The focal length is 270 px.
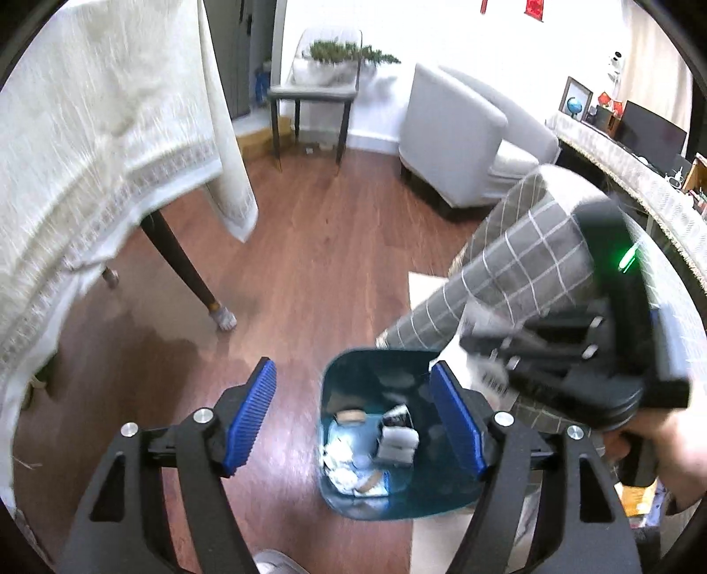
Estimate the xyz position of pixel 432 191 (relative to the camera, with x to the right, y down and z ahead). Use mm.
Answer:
(421, -523, 1290)

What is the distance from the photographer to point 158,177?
238 mm

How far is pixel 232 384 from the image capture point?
1.869 feet

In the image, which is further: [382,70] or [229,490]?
[382,70]

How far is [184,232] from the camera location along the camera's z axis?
892 mm

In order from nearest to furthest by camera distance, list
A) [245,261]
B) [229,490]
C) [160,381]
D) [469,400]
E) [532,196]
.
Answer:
1. [469,400]
2. [532,196]
3. [229,490]
4. [160,381]
5. [245,261]

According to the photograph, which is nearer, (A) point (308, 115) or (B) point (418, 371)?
(B) point (418, 371)

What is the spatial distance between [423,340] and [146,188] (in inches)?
17.40

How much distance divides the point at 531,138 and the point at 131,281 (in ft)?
6.206

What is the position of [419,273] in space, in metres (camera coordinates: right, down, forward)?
(0.226, -0.065, 0.885)

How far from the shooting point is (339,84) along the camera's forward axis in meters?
1.122

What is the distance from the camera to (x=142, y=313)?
644 mm

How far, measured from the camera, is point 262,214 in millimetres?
997

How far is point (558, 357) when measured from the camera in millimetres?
117

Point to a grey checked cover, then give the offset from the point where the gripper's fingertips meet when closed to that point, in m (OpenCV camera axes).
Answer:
(522, 261), offset (0.193, -0.070, 0.131)

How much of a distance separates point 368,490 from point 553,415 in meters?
0.384

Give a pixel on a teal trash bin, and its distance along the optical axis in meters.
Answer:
[336, 495], 0.426 meters

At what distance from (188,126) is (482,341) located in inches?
15.11

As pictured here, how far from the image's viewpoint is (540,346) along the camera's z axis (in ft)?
0.439
